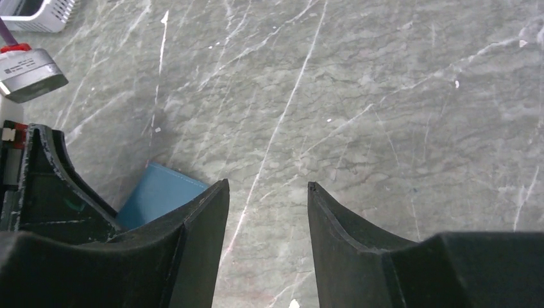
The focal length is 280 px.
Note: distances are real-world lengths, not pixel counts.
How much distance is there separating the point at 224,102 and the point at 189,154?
72 millimetres

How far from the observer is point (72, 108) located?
0.37 m

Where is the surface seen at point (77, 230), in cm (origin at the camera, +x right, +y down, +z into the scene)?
(-16.5, 6.5, 22.9)

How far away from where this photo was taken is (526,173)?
241 mm

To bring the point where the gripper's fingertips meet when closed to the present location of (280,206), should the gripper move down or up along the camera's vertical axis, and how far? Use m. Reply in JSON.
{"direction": "down", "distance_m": 0.035}

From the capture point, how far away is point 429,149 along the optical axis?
26.3 centimetres

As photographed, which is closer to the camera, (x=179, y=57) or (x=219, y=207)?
(x=219, y=207)

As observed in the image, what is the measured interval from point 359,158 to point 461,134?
0.317 feet

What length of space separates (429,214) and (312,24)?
0.24m

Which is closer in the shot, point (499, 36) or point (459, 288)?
point (459, 288)

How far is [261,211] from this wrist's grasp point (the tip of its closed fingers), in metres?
0.14

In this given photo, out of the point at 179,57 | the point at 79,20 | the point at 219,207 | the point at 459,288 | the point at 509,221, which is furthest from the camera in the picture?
the point at 79,20

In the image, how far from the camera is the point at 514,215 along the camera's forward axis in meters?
0.23

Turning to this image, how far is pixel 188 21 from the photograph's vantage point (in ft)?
1.22

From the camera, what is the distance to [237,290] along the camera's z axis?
0.27m

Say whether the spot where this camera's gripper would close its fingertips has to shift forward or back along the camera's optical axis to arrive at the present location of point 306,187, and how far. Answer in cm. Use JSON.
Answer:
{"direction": "forward", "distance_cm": 12.9}

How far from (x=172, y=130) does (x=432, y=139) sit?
28.2 centimetres

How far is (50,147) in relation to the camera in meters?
0.22

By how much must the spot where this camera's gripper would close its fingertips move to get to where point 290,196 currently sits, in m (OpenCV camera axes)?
(0.019, 0.025, 0.131)

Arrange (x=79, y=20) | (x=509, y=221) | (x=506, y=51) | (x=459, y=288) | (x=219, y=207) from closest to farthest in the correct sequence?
(x=459, y=288), (x=219, y=207), (x=509, y=221), (x=506, y=51), (x=79, y=20)

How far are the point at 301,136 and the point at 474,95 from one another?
0.17 m

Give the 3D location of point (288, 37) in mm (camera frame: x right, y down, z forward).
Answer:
(13, -137, 330)

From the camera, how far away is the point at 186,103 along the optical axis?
336 mm

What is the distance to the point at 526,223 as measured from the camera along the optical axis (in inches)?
9.11

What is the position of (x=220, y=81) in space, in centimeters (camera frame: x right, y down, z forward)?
(-6.8, -8.5, 33.4)

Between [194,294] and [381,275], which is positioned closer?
[381,275]

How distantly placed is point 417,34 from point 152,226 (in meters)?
0.32
